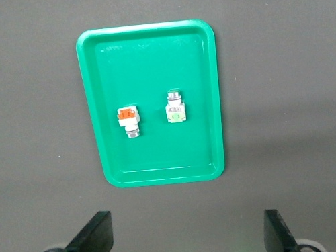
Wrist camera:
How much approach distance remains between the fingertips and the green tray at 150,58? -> 37.6 cm.
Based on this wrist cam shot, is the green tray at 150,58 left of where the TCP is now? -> Yep.
